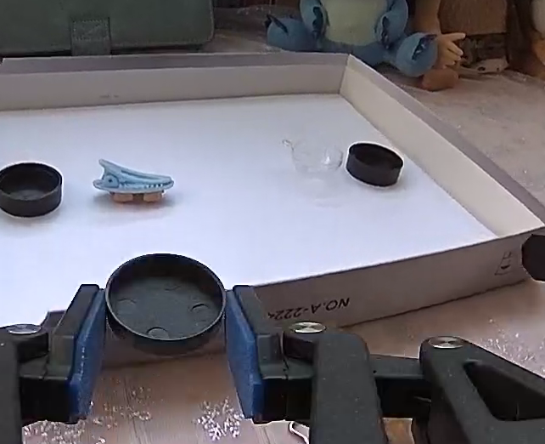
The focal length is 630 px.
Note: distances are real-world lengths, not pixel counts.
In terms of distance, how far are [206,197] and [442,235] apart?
5.11 inches

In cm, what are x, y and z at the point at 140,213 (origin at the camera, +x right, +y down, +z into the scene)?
(-6.4, -0.4, 30.6)

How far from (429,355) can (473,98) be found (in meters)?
0.481

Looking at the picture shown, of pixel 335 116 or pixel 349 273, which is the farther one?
pixel 335 116

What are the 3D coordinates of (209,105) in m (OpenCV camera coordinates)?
(-0.042, -0.078, 0.419)

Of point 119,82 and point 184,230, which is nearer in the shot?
point 184,230

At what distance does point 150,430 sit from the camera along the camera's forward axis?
20.7 cm

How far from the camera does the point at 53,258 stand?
26.6 cm

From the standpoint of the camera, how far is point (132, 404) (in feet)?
0.704

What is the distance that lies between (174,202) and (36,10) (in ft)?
0.767

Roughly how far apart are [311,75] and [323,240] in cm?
18.2

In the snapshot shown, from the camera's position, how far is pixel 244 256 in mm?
295

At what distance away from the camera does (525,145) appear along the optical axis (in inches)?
18.47

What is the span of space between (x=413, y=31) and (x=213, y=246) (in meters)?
0.355

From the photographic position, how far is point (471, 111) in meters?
0.509

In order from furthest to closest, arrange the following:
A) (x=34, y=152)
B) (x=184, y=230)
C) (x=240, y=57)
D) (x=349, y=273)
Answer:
1. (x=240, y=57)
2. (x=34, y=152)
3. (x=184, y=230)
4. (x=349, y=273)

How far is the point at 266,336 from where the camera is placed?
11.6 centimetres

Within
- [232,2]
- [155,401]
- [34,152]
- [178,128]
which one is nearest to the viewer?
[155,401]

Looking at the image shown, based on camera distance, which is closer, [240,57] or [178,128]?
[178,128]

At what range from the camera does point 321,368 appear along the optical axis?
0.096 metres

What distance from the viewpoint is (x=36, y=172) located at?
29.9cm

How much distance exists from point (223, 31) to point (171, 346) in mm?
453

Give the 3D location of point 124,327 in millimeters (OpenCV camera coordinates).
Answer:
(-37, 27, 156)
